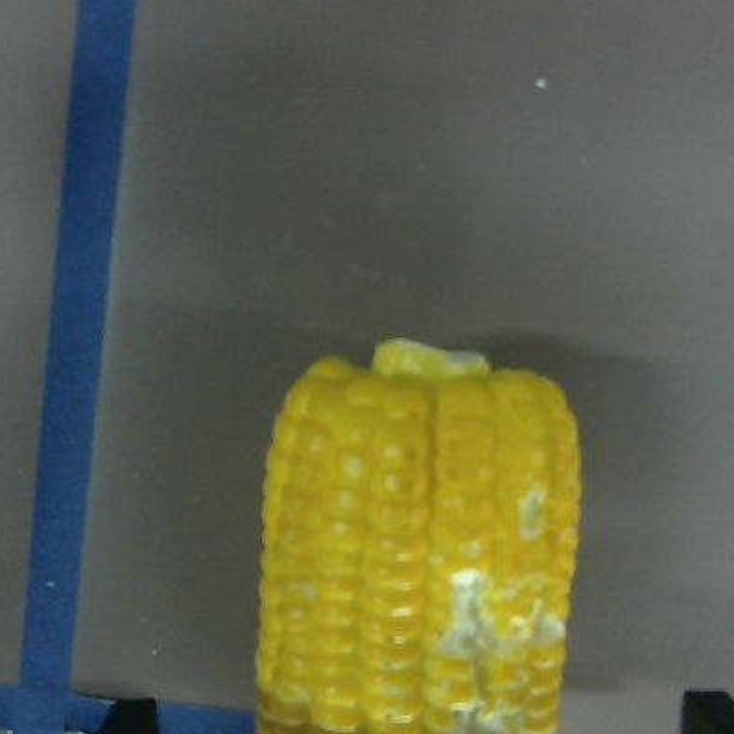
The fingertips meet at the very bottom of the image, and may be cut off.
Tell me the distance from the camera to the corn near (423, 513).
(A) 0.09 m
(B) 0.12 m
(B)
